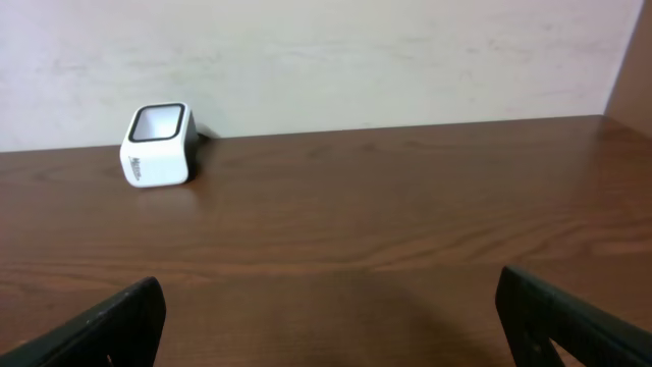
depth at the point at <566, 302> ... 0.07m
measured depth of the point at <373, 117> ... 0.61m
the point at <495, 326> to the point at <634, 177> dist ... 0.35m
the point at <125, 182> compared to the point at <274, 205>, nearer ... the point at <274, 205>
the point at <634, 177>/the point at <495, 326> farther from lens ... the point at <634, 177>
